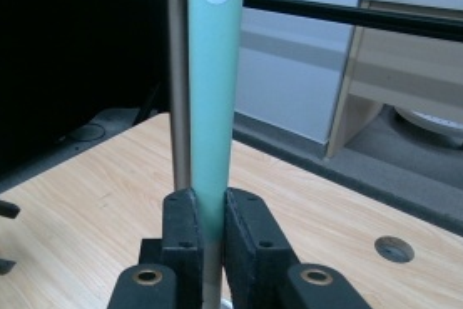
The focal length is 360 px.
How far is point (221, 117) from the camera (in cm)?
8.7
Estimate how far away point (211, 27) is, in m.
0.075
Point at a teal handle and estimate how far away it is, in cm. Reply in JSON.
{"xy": [214, 149], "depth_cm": 9.1}
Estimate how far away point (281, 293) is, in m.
0.074
